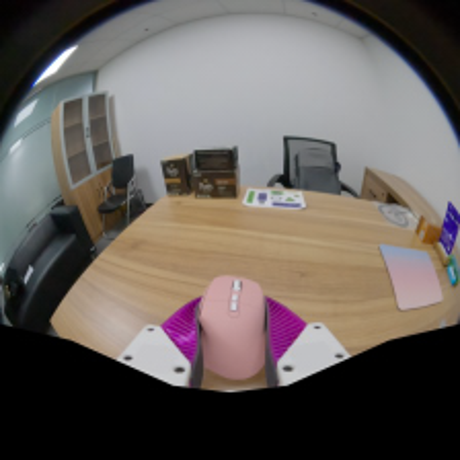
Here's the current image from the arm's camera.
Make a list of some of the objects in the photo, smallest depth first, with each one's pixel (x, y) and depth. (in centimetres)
1. brown cardboard box: [204, 183]; 59.0 cm
2. white printed paper: [253, 198]; 59.8 cm
3. brown cardboard box: [175, 169]; 60.2 cm
4. black chair: [309, 163]; 107.9 cm
5. black chair: [122, 175]; 180.9 cm

